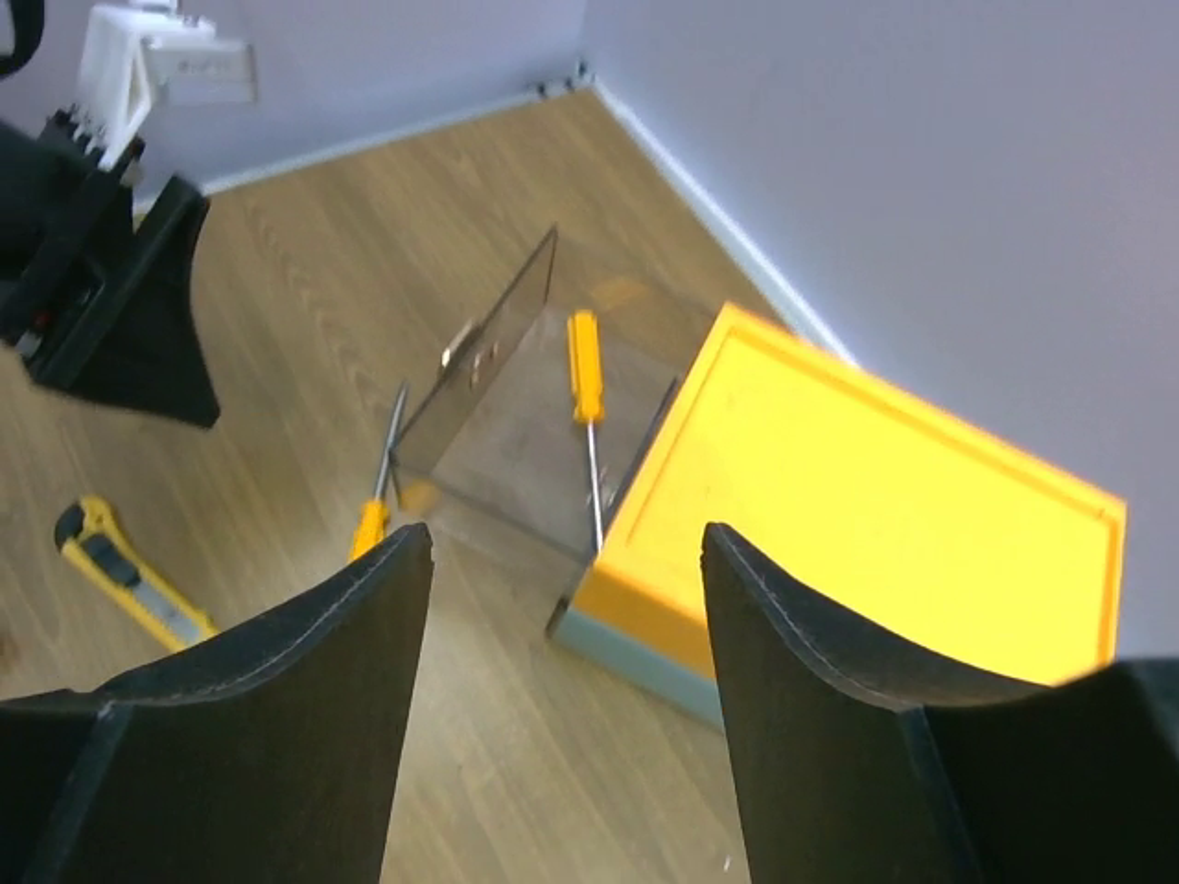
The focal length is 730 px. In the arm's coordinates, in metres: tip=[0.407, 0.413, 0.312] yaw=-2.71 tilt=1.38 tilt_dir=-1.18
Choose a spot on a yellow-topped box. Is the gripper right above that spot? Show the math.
Yellow-topped box: at (866, 500)
Spot straight below the gripper: (478, 734)
Error right in the image ~ 0.167 m
Error up in the image ~ 0.088 m
Image right, in the arm's axes = (cos(yaw), sin(yaw)) = (cos(-2.71), sin(-2.71)) = (-0.908, -0.418)
Image up, in the arm's axes = (-sin(yaw), cos(yaw)) = (0.418, -0.908)
Move = error right * image right + error up * image up = 0.167 * (-0.908, -0.418) + 0.088 * (0.418, -0.908) = (-0.115, -0.150) m
Target = tip + move = (0.407, 0.413) + (-0.115, -0.150) = (0.292, 0.263) m
Length of the move = sqrt((-0.115)**2 + (-0.150)**2) = 0.189 m
Lined up (within 0.02 m)? 0.189 >= 0.02, so no
